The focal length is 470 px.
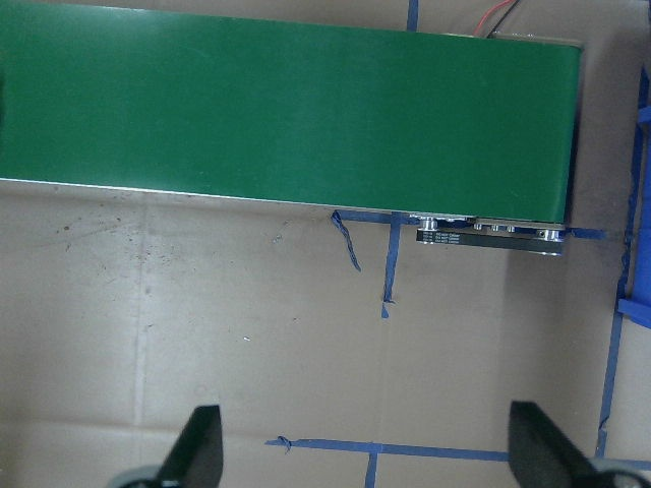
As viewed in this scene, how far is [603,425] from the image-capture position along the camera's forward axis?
0.49 m

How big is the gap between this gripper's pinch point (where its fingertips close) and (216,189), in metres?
0.28

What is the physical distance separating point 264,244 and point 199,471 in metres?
0.36

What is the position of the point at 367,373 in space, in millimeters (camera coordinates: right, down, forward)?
(41, 133, 486)

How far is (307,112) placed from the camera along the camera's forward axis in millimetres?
398

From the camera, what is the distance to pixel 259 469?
0.49m

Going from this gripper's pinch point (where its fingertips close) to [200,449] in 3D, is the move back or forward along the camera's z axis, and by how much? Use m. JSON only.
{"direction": "back", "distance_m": 0.038}

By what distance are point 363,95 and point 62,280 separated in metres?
0.35

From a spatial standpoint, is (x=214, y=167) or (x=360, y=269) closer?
(x=214, y=167)

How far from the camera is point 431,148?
40.0 centimetres

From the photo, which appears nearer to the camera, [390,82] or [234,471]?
[390,82]

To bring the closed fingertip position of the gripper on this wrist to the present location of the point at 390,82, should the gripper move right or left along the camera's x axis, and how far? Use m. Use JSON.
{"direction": "right", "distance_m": 0.041}

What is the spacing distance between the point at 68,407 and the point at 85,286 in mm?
128

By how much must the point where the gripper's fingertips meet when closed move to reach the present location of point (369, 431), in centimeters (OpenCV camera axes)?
(3.2, 13.7, 33.0)

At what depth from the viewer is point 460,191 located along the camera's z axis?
40.2cm

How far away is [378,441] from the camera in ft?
1.61

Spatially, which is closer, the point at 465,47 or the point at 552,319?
the point at 465,47

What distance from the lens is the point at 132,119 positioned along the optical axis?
15.59 inches

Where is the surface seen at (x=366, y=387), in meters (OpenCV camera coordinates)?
(0.040, 0.148, 0.487)

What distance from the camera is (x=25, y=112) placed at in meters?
0.39

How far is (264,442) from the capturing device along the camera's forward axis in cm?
49.0

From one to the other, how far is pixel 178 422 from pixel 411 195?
33.0cm

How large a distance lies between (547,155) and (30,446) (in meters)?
0.58

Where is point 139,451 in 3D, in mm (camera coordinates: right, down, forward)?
(-195, 216, 490)

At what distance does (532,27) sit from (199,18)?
31.6 centimetres
